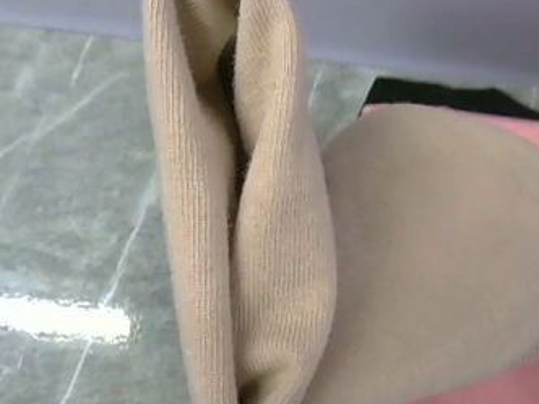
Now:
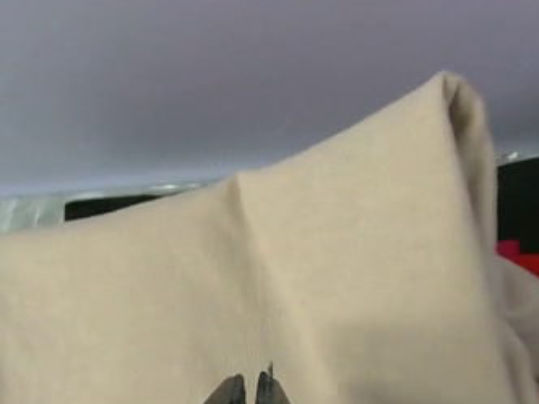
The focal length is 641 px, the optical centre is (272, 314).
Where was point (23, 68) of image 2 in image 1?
out of view
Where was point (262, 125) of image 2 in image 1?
out of view
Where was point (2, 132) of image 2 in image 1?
out of view
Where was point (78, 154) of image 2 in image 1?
[398, 33]
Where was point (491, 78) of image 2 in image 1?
out of view
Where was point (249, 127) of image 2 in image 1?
out of view
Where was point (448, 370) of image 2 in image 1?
out of view
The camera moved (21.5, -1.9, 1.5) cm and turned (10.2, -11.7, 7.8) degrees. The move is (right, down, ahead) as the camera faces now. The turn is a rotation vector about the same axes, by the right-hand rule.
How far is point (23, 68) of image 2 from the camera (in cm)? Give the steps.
In image 1: out of view, so can't triangulate
Estimated depth ≈ 24.8 cm
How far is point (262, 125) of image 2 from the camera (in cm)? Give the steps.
In image 1: out of view, so can't triangulate
Estimated depth ≈ 28.7 cm
